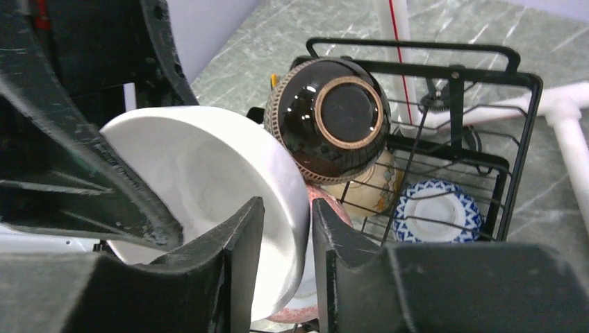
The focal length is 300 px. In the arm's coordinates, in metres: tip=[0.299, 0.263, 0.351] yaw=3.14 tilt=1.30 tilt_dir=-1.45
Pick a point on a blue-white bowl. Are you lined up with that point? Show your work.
Blue-white bowl: at (451, 207)
Where the gripper would land if lowered straight down: (395, 262)
Gap right in the image ≈ 0.083 m
Gap up in the image ≈ 0.053 m
Image right, in the arm's axes = (cos(yaw), sin(yaw)) = (cos(3.14), sin(3.14)) = (-1.000, 0.002)
Image up, in the arm's axes = (-sin(yaw), cos(yaw)) = (-0.002, -1.000)
Move = gap right × image right + gap up × image up = 0.083 × (-1.000, 0.002) + 0.053 × (-0.002, -1.000) = (-0.083, -0.053) m
Target = tip + move = (0.299, 0.263) + (-0.083, -0.053) = (0.216, 0.210) m
Distance to move = √((-0.083)² + (-0.053)²) = 0.098 m
Lined up (within 0.02 m)? 0.098 ≥ 0.02, so no
